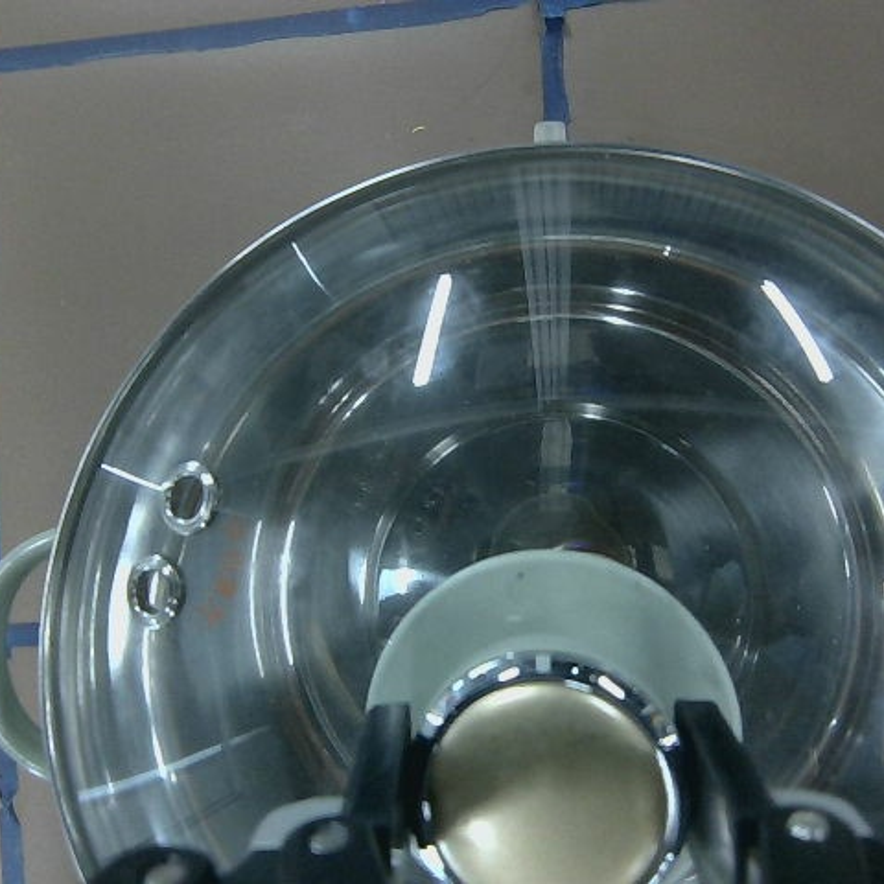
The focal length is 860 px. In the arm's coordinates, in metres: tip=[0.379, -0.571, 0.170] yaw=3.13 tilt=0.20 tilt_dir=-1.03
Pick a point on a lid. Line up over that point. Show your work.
Lid: at (577, 348)
Going straight down, the gripper lands at: (540, 750)
Gap right in the picture ≈ 0.010 m
Gap up in the picture ≈ 0.089 m
Picture right, in the arm's axes = (cos(yaw), sin(yaw)) = (cos(3.13), sin(3.13)) = (-1.000, 0.012)
Picture up, in the arm's axes = (-sin(yaw), cos(yaw)) = (-0.012, -1.000)
Move = gap right * picture right + gap up * picture up = 0.010 * (-1.000, 0.012) + 0.089 * (-0.012, -1.000) = (-0.011, -0.089) m
New position = tip + move = (0.379, -0.571) + (-0.011, -0.089) = (0.368, -0.660) m
Length of the move = sqrt((-0.011)^2 + (-0.089)^2) = 0.090 m
Lined up to begin with (within 0.02 m)? 0.090 >= 0.02, so no
